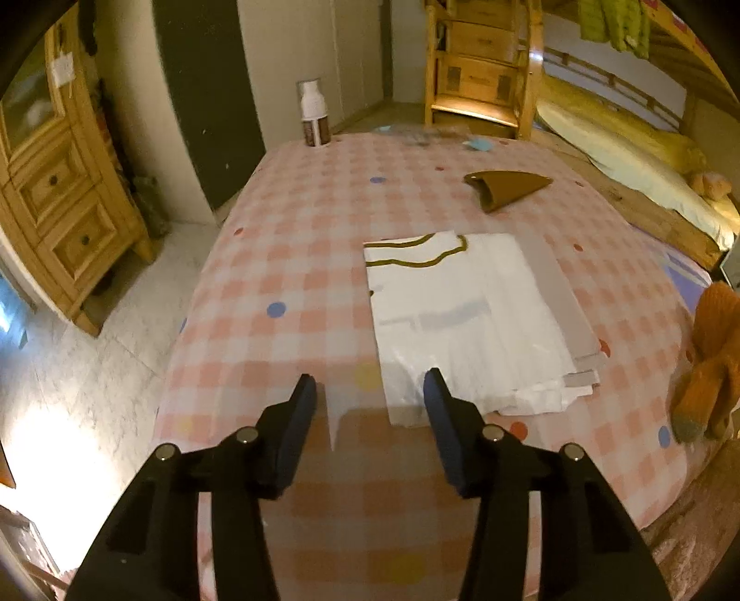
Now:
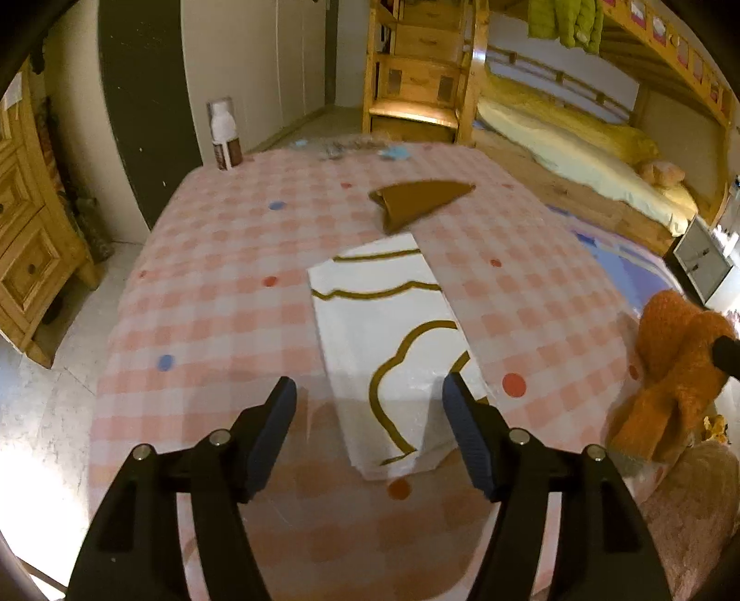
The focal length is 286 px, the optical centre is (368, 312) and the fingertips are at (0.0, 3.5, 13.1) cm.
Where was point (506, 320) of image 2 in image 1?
[591, 295]
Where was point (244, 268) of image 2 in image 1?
[357, 234]
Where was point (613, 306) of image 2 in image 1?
[672, 296]
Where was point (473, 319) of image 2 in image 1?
[566, 291]
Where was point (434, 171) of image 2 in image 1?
[515, 164]
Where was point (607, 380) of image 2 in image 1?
[669, 358]
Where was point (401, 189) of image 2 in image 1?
[495, 175]
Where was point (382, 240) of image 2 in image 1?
[485, 218]
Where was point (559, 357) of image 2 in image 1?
[632, 334]
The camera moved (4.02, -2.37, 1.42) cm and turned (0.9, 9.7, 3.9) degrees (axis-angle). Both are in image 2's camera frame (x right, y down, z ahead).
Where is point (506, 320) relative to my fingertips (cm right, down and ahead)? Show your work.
In image 1: (591, 295)
Lens distortion: too large to triangulate
Depth ≈ 16.5 cm
Right of the camera ≈ 8.6 cm
Down from the camera ≈ 0.5 cm
Offset = (right, down, depth) - fingertips = (8.6, 0.5, 16.5) - (0.0, 3.5, 13.1) = (8.6, -3.0, 3.4) cm
Is that point where the fingertips would close? no
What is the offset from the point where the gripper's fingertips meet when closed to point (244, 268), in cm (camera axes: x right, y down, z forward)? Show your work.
In image 1: (357, 234)
Lens distortion: too large to triangulate
Depth ≈ 18.3 cm
Right of the camera ≈ -8.6 cm
Down from the camera ≈ -3.0 cm
Offset = (right, down, depth) - fingertips = (-8.6, -3.0, 18.3) - (0.0, 3.5, 13.1) = (-8.6, -6.5, 5.2) cm
Is that point where the fingertips would close? no
